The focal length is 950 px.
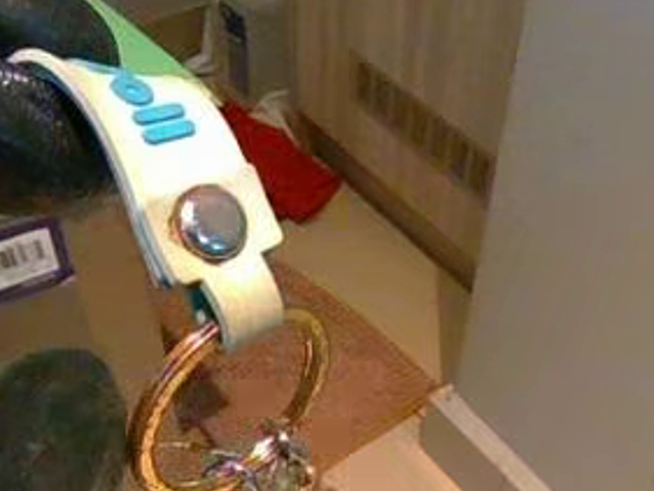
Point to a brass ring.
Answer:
(212, 413)

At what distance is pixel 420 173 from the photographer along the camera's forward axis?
1085 mm

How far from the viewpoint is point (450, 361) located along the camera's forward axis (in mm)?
1049

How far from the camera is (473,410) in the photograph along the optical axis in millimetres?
911

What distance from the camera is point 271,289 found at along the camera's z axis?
0.101 meters

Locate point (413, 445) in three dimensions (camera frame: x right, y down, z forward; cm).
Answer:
(8.9, 21.1, 96.9)

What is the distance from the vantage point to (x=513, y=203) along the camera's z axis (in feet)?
2.453

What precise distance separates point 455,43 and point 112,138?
2.899 ft

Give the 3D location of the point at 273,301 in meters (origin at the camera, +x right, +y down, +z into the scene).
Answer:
(-0.006, 0.006, 0.101)

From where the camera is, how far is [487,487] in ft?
2.951

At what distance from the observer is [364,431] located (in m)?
0.986

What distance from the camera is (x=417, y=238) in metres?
1.145

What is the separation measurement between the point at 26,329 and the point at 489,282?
40.3cm
